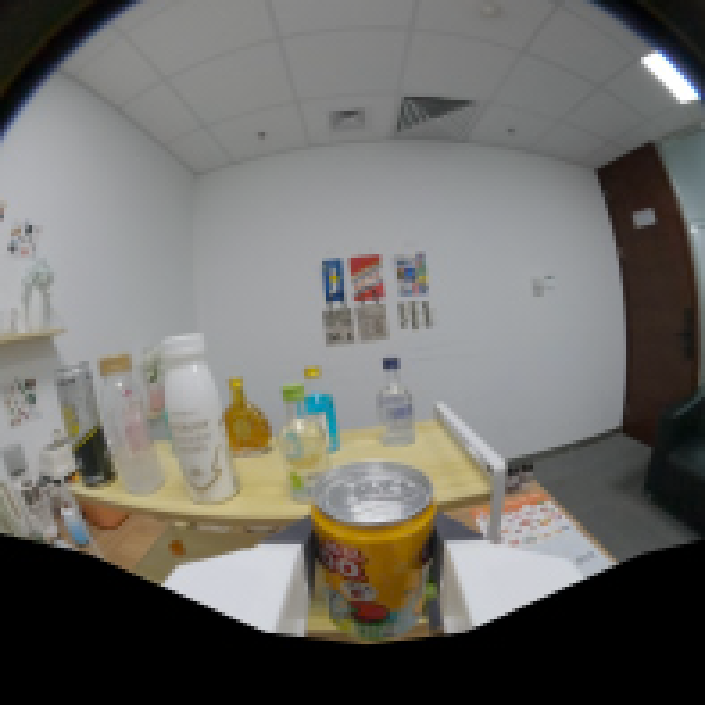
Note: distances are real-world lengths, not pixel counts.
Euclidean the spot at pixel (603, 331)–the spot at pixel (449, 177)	1.80 meters.
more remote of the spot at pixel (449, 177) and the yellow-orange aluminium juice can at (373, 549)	The spot at pixel (449, 177).
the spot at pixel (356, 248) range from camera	2.00 meters.
